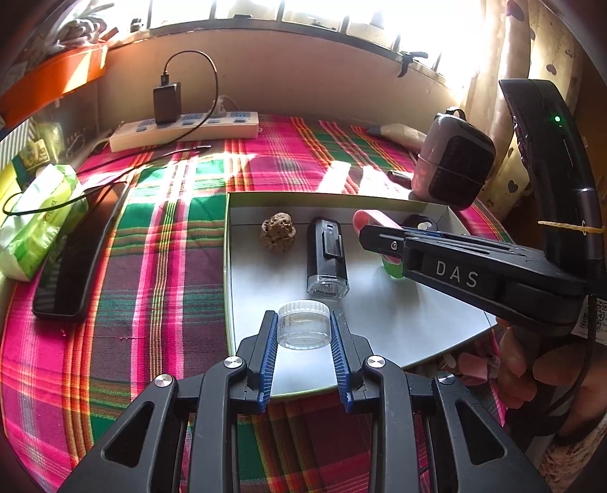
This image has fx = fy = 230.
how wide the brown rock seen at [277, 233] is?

About 2.7 centimeters

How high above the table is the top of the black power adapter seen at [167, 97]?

About 9.4 centimeters

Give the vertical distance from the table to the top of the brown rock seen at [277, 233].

About 3.1 centimeters

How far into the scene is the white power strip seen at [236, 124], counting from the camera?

About 29.8 centimeters

